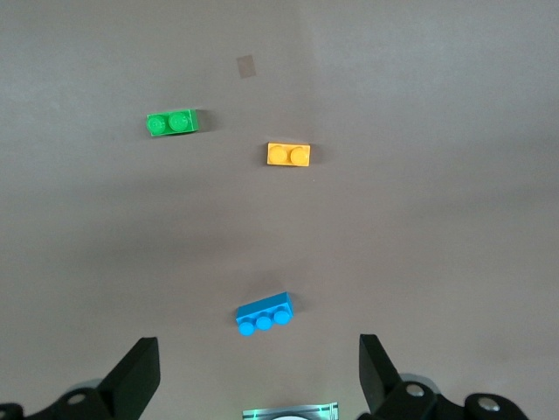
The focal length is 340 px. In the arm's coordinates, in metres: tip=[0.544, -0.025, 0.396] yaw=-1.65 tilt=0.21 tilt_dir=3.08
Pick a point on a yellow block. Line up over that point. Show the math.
Yellow block: pixel (288, 154)
Going straight down, the gripper lands at: (273, 179)
Offset right in the picture ~ 0.024 m
Offset up in the picture ~ 0.044 m
Picture right, in the arm's axes = (cos(yaw), sin(yaw)) = (cos(-1.65), sin(-1.65)) = (-0.079, -0.997)
Picture up, in the arm's axes = (-sin(yaw), cos(yaw)) = (0.997, -0.079)
Move = offset right * picture right + offset up * picture up = 0.024 * (-0.079, -0.997) + 0.044 * (0.997, -0.079) = (0.042, -0.027) m
Goal = tip + move = (0.544, -0.025) + (0.042, -0.027) = (0.586, -0.052) m
Length of the move = sqrt(0.042**2 + (-0.027)**2) = 0.050 m
Lined up already (within 0.02 m)? 0.050 >= 0.02, so no
